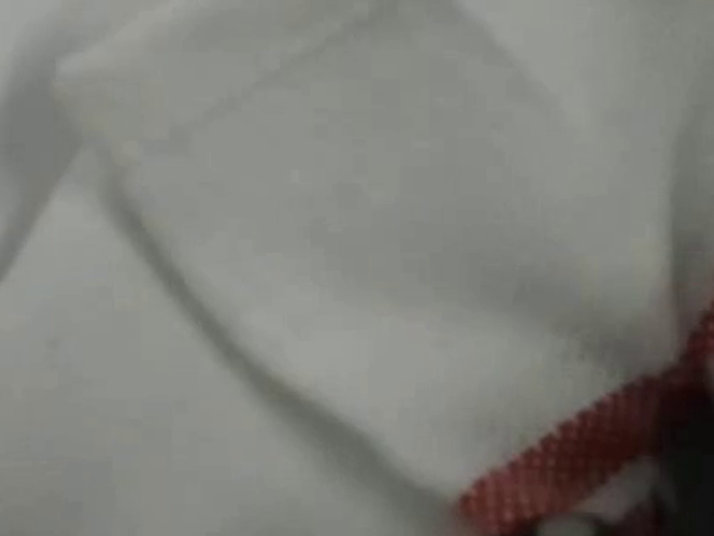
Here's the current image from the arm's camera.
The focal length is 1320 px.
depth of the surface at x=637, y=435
~6.7 in
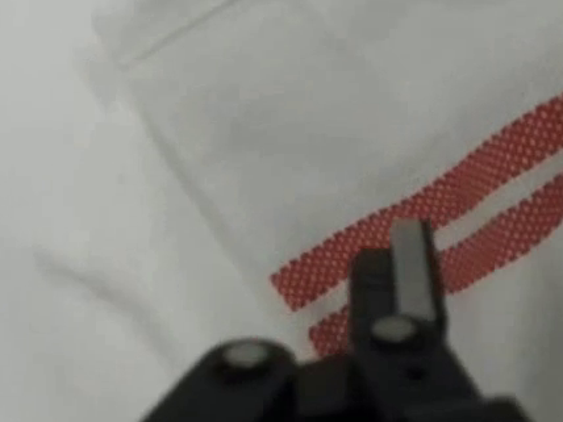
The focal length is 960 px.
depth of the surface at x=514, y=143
~7.9 in
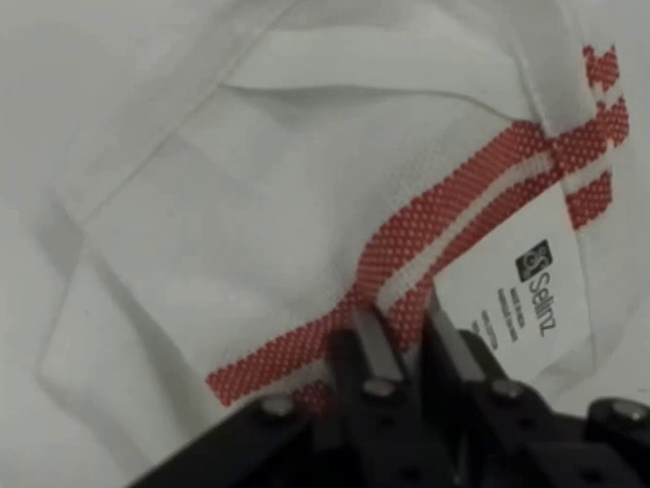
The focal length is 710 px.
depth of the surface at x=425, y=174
~6.9 in
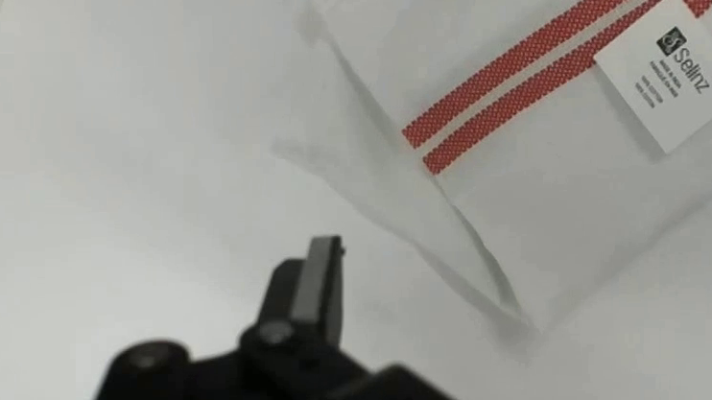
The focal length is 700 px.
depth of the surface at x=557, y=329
~12.9 in
